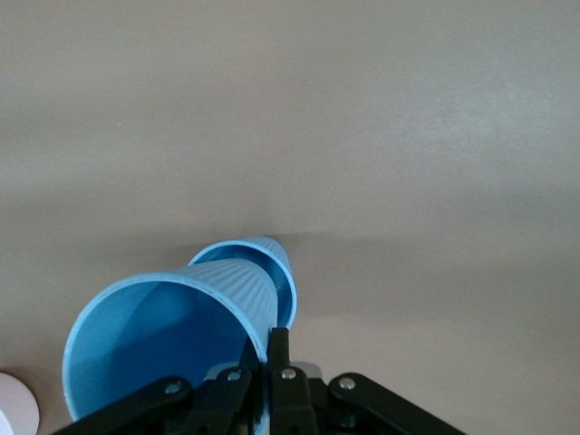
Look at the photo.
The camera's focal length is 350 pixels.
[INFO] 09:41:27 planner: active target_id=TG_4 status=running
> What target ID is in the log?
The target ID is TG_4.
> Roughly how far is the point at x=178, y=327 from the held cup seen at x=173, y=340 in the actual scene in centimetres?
0.9 centimeters.
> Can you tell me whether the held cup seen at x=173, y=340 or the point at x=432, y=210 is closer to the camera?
The held cup seen at x=173, y=340.
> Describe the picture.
A black gripper holds a ribbed blue cup beside another blue cup on a plain greyish surface, with part of a pale round object at the left edge.
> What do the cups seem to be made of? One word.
Plastic
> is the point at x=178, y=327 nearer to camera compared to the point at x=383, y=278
Yep.
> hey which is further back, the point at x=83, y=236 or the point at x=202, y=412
The point at x=83, y=236.
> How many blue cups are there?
There are two blue cups.
